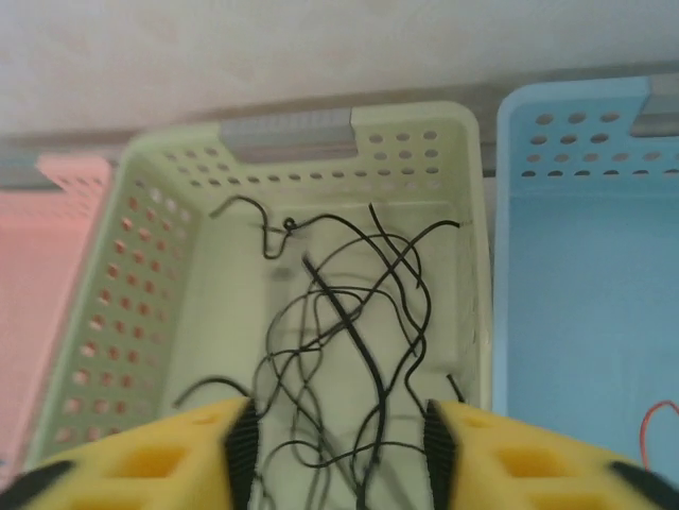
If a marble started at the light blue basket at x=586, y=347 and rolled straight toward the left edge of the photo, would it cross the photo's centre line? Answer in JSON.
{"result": "yes"}
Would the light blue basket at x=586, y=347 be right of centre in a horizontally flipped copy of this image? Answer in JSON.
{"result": "no"}
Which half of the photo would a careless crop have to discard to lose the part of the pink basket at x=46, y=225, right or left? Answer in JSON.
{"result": "left"}
